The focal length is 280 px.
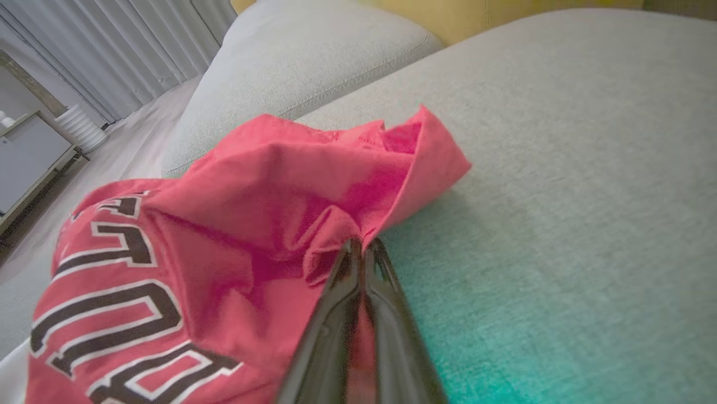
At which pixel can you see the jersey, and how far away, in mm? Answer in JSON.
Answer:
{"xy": [235, 213], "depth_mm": 126}

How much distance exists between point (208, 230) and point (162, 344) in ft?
0.162

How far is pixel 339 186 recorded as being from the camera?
12.5 cm

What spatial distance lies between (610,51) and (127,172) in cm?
214.9

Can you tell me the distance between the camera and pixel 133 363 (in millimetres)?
93

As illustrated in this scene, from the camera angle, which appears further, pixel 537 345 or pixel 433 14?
pixel 433 14

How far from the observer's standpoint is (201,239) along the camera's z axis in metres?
0.125

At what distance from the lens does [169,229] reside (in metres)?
0.122

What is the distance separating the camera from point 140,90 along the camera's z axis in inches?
114.69

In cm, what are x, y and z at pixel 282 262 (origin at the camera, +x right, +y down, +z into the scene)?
(-3.7, 1.9, 13.6)

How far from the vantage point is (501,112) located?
6.79 inches

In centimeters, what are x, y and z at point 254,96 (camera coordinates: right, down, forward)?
(-17.5, -21.6, 46.1)

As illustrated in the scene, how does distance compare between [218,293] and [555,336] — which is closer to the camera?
[555,336]

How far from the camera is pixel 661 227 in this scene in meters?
0.100

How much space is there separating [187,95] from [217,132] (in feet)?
8.455

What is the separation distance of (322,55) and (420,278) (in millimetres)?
470

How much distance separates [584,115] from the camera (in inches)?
5.83

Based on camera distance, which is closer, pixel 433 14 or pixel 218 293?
pixel 218 293
